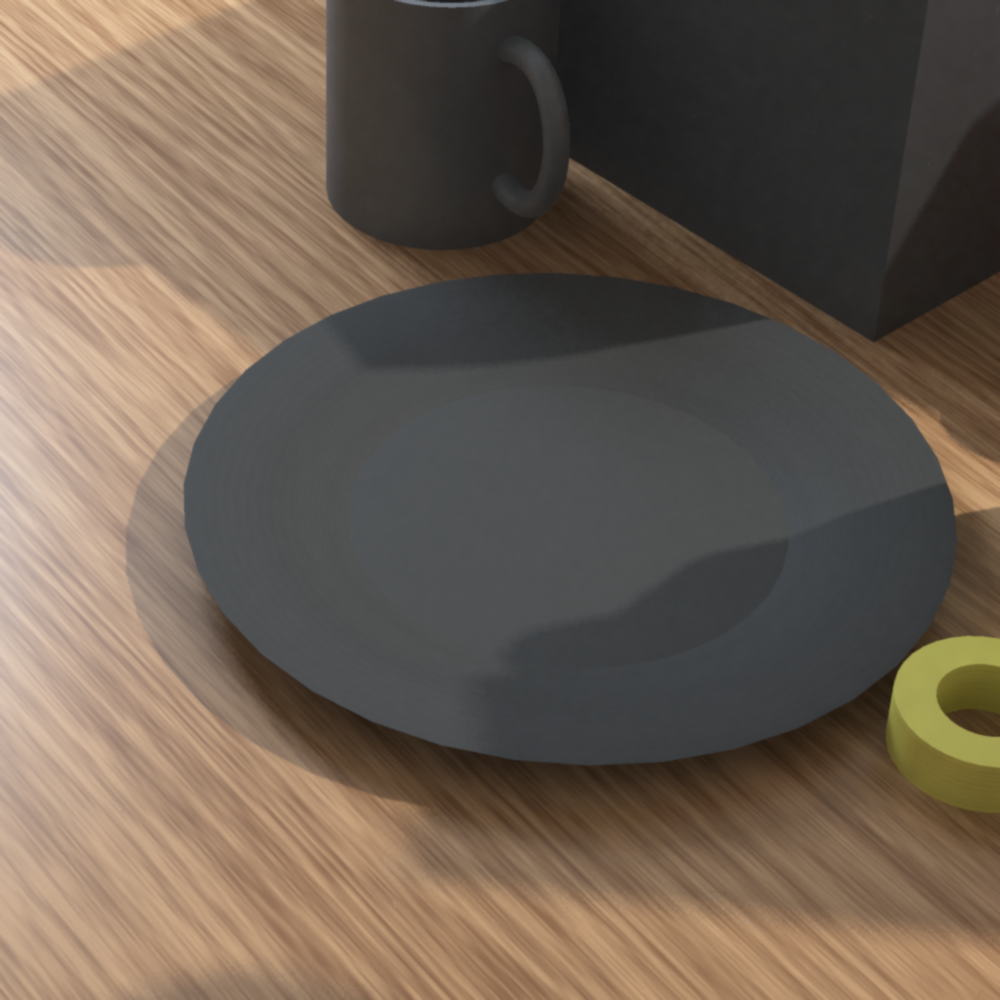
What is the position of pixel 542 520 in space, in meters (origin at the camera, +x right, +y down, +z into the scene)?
(0.014, 0.007, 0.886)

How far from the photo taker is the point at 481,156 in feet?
3.254

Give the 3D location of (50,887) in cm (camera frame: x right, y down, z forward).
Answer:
(-12.7, 11.0, 75.7)

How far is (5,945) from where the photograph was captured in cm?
74.0

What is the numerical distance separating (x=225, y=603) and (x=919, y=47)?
30.2cm

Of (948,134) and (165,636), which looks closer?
(165,636)

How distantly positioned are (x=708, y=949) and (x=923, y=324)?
0.322 metres

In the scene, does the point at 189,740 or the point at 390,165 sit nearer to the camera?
the point at 189,740

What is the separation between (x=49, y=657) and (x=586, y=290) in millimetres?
255

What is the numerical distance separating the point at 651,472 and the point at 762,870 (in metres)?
0.180

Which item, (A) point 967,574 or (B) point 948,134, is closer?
(A) point 967,574

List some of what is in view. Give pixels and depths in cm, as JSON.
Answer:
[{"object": "mug", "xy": [444, 118], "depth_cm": 97.8}]

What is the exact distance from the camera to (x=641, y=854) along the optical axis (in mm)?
777

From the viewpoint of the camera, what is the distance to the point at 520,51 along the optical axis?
37.63 inches

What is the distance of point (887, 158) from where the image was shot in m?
0.935

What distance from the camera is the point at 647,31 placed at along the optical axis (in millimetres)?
1003

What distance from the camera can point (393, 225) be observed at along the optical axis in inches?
39.81

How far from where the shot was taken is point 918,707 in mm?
802
